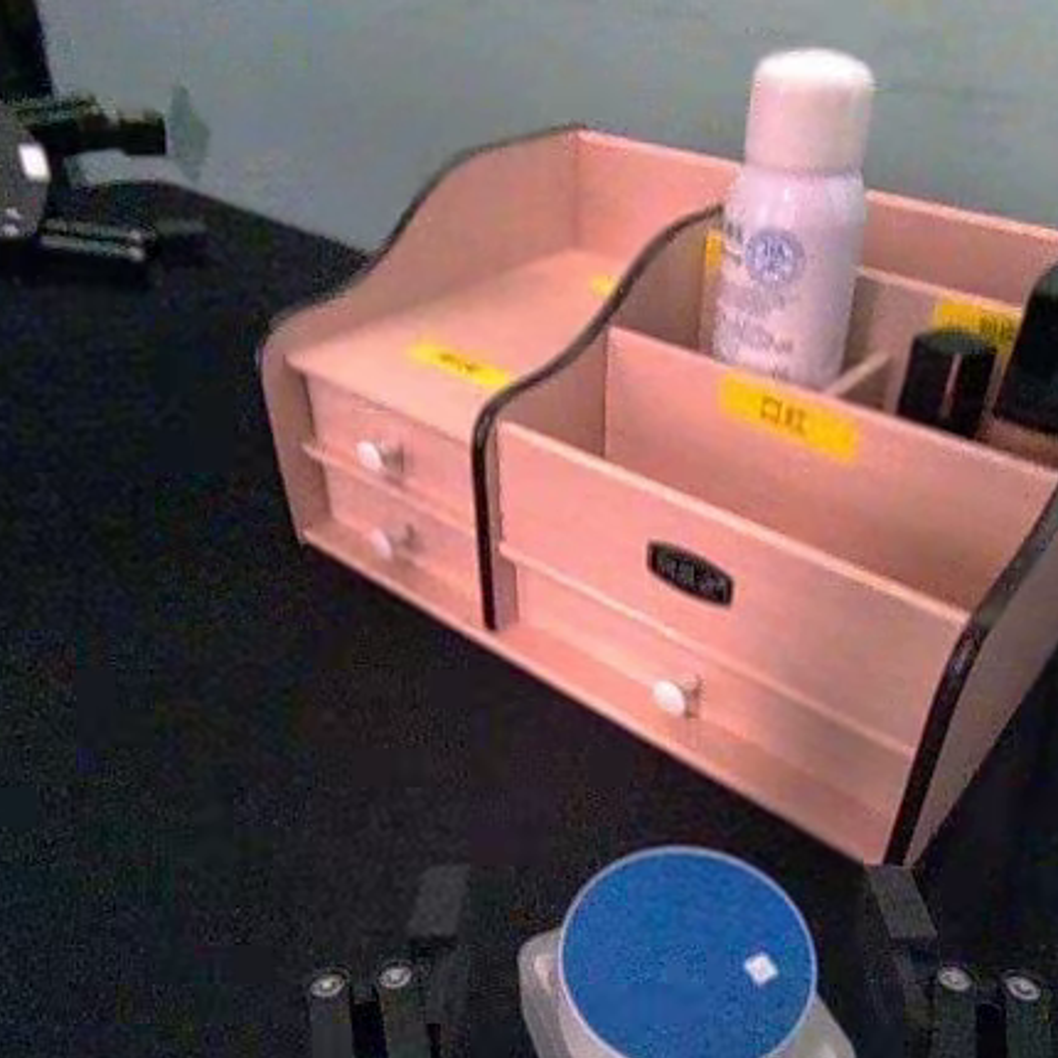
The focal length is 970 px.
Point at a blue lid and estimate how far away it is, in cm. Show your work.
Pixel: (690, 965)
Endpoints: (562, 960), (815, 960)
Size in the image = 815 − 562 = 253 px
Real size ≈ 5.2 cm
Depth = focal length × real size ÷ size in the image = 970 × 5.2 ÷ 253 = 19.9 cm
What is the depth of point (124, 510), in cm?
42.9
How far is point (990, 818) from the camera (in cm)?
30.2
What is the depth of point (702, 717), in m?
0.32
